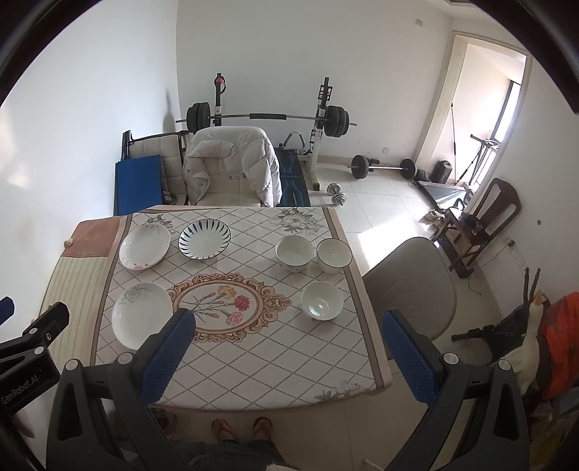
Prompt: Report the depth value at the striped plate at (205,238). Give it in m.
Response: 0.74 m

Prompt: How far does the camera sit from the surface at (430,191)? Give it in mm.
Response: 2410 mm

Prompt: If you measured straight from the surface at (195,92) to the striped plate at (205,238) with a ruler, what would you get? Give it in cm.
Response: 199 cm

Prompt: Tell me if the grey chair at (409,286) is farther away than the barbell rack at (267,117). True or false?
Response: False

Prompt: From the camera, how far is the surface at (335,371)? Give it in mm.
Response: 496 mm

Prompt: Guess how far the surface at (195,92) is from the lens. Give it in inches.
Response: 70 in

